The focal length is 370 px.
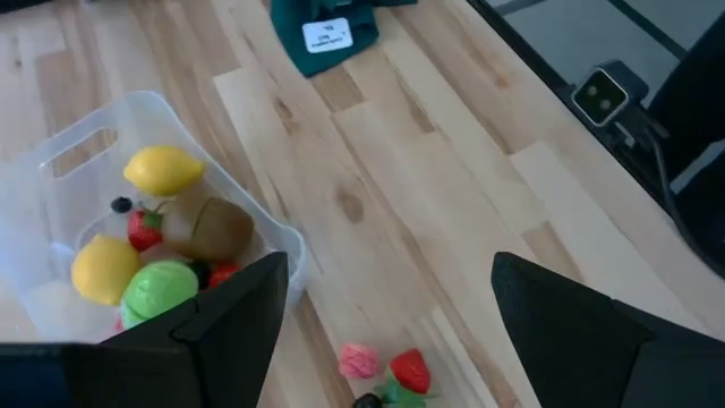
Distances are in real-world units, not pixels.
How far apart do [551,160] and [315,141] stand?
22.4 cm

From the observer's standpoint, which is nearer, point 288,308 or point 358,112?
point 288,308

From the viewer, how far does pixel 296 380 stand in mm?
259

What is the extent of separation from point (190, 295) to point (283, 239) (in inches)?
3.40

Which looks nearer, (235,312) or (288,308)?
(235,312)

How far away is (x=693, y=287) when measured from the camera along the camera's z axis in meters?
0.296

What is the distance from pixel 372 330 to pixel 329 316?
0.034m

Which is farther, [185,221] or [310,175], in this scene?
[310,175]

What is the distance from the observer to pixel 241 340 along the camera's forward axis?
0.073 meters

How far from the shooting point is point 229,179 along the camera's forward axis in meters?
0.328

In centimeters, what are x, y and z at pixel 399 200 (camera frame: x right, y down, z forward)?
(3.0, -0.7, 32.3)

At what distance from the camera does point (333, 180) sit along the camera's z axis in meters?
0.330

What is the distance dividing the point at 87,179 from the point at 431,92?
1.093 feet

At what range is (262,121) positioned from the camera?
1.170 ft

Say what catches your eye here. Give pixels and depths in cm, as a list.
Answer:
- red strawberry (410, 371): 23.8 cm

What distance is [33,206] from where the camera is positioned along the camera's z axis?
31.1 cm

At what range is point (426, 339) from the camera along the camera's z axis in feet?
0.898

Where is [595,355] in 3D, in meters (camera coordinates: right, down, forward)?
(0.043, 0.028, 0.068)
